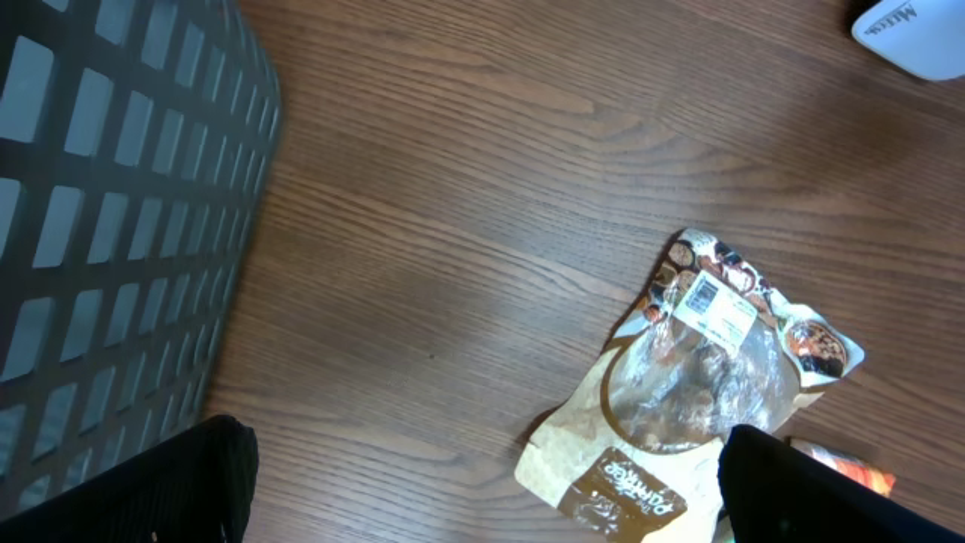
Figure out the three-component gripper-frame offset to the black basket at pixel (142, 104). 12.7 cm left; 4.9 cm up; 11.9 cm forward
What is the projected distance from the fingertips to the white barcode label at pixel (715, 311) along the approach direction? 22.8 cm
Q: lateral offset of the white barcode label at pixel (715, 311) from the end effector's fingertips. 16.3 cm right
